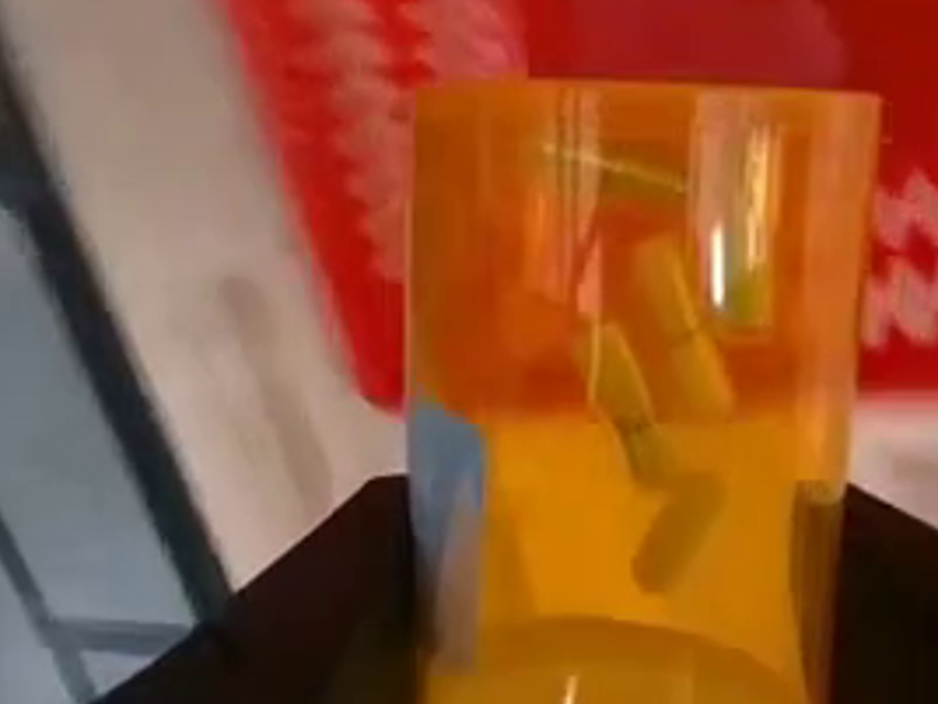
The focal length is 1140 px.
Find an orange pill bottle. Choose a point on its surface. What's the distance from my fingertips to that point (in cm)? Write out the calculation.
Where the fingertips would meet: at (624, 524), depth ≈ 10.9 cm
Orange pill bottle: at (631, 520), depth ≈ 8.5 cm
Forward = object depth - fingertip depth = 8.5 - 10.9 = -2.4 cm
Right of the fingertips ≈ -0.2 cm
Down from the fingertips ≈ -0.4 cm
Total distance = sqrt(forward^2 + right^2 + down^2) = sqrt((-2.4)^2 + (-0.2)^2 + (-0.4)^2) = 2.4 cm
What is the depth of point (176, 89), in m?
0.249
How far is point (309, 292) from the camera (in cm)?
25.7
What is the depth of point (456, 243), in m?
0.087
